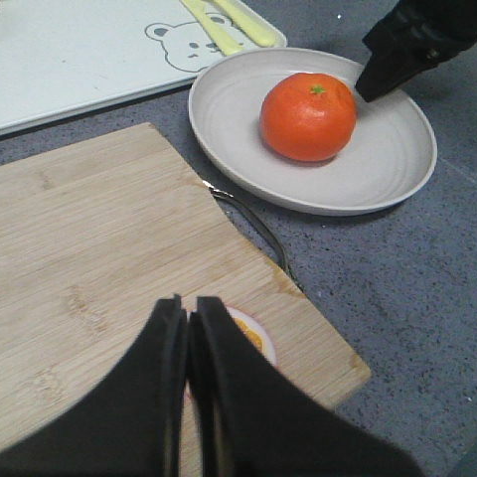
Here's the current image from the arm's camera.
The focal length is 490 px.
will need to grip the orange near x=309, y=109, how wide is it
A. 15.5 cm
B. 33.8 cm
C. 7.1 cm
C.
Depth to the off-white plate, please.
A. 84.2 cm
B. 40.1 cm
B.
Depth estimate for the orange near x=309, y=109, please.
A. 7.4 cm
B. 21.1 cm
C. 12.4 cm
D. 35.7 cm
D.
